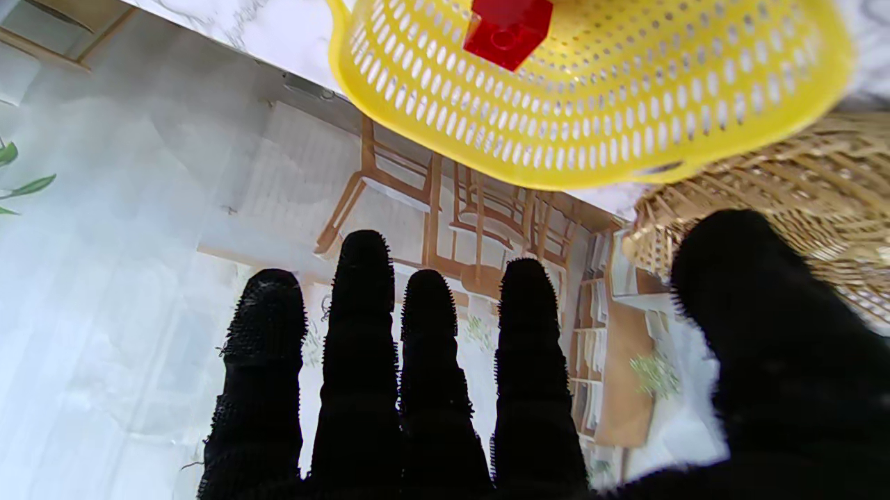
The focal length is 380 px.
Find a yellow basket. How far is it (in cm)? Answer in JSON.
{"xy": [665, 84], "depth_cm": 18.4}
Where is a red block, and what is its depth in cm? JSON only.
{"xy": [508, 30], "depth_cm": 17.9}
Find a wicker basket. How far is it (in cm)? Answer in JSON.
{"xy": [814, 179], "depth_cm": 19.7}
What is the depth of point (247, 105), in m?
0.530
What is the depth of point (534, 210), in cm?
80.5
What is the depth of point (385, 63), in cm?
19.7
